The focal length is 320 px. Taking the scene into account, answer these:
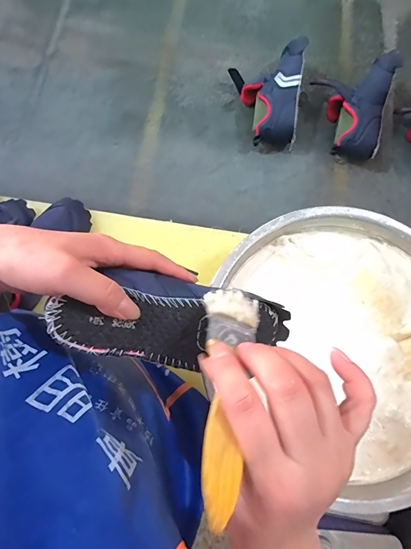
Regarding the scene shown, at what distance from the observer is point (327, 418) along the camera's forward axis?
175 mm

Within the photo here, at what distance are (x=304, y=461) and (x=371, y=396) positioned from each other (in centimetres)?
6.3

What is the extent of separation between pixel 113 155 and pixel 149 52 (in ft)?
0.772

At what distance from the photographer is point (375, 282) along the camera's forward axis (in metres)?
0.428

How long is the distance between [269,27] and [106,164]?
45.6cm

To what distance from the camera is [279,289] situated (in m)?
0.432

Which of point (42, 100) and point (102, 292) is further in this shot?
point (42, 100)

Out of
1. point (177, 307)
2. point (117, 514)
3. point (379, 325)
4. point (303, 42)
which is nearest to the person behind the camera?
point (117, 514)

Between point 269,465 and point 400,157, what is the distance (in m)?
0.642

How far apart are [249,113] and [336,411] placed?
571 millimetres

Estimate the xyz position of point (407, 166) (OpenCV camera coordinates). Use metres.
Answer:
(0.379, -0.204, 0.604)

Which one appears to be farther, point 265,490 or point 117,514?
point 117,514

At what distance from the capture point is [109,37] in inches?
25.10

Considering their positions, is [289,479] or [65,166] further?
[65,166]

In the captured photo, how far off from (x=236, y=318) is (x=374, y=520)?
34.80 inches

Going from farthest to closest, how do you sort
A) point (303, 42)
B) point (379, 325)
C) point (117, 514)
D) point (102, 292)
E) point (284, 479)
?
point (303, 42), point (379, 325), point (102, 292), point (117, 514), point (284, 479)

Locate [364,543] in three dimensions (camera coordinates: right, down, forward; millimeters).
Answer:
(404, 681, 821)

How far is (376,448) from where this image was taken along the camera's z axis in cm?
38.1

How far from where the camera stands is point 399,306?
423mm

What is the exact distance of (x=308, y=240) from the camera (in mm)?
439

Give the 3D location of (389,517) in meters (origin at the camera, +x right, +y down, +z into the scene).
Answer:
(0.447, 0.588, 0.786)

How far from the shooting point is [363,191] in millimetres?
581

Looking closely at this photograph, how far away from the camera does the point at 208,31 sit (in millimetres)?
646
